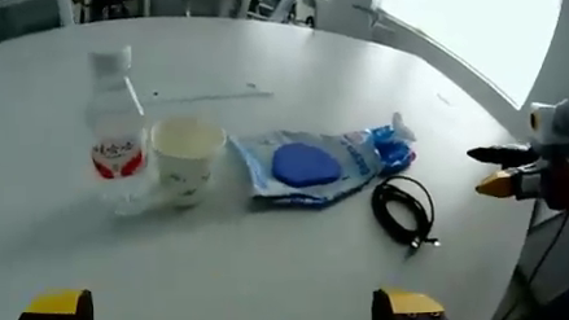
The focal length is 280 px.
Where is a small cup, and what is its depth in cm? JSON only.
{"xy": [185, 143], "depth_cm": 26.6}
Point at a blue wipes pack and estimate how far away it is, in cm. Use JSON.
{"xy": [303, 169], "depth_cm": 35.5}
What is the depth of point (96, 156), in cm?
23.3
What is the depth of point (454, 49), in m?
1.684
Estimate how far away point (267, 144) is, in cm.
37.8
